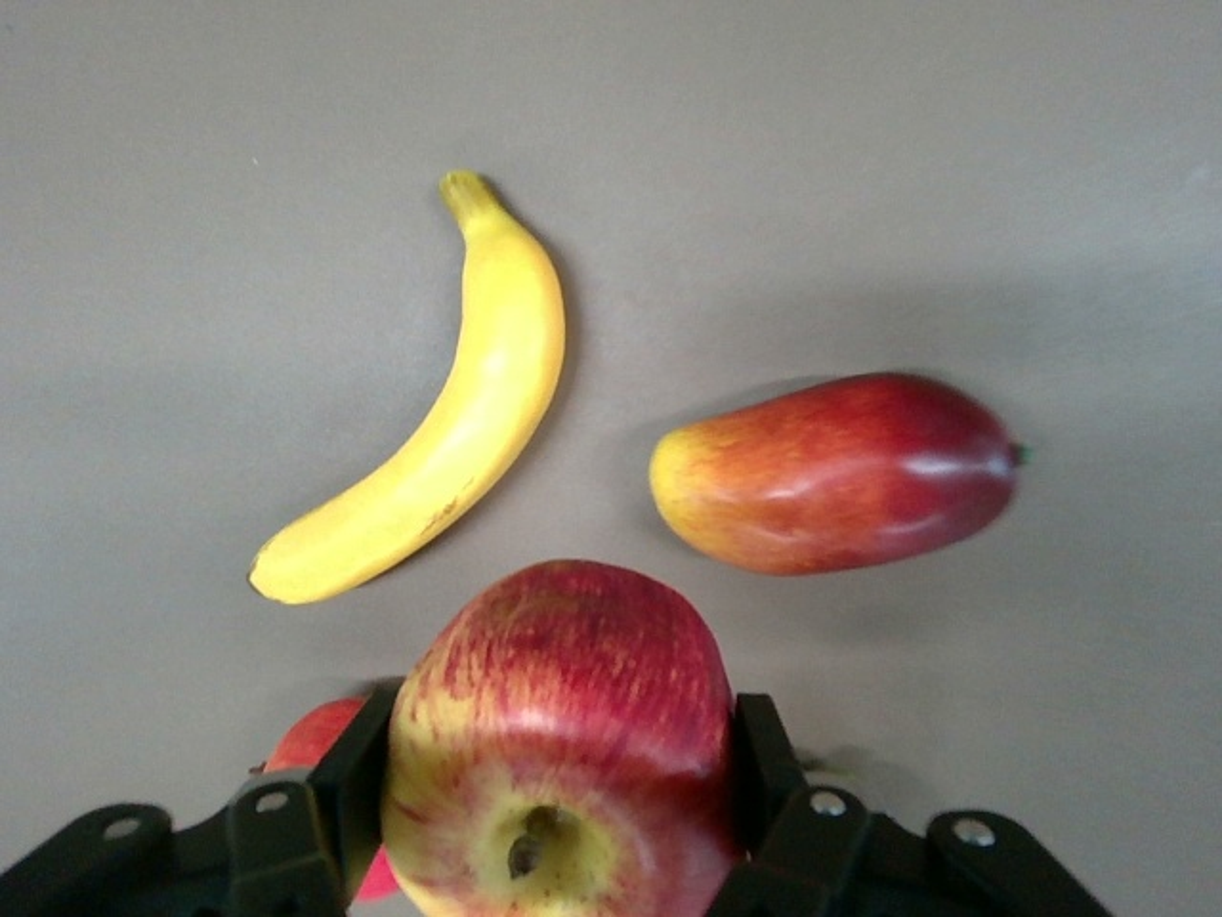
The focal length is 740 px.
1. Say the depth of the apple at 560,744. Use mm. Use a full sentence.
In this image, the depth of the apple at 560,744 is roughly 122 mm.
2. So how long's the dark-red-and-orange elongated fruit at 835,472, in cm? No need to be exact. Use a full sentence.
The true length of the dark-red-and-orange elongated fruit at 835,472, not its pixel size, is 11 cm.
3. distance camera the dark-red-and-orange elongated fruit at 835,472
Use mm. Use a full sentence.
From the lens, the dark-red-and-orange elongated fruit at 835,472 is about 231 mm away.
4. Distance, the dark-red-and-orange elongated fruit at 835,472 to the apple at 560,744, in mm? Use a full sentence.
The Euclidean distance from the dark-red-and-orange elongated fruit at 835,472 to the apple at 560,744 measures 140 mm.
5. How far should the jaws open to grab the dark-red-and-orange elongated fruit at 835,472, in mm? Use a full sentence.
The physical width of the dark-red-and-orange elongated fruit at 835,472 comes out to 62 mm.
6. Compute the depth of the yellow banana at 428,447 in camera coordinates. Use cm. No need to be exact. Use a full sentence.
The yellow banana at 428,447 is at a depth of 27 cm.
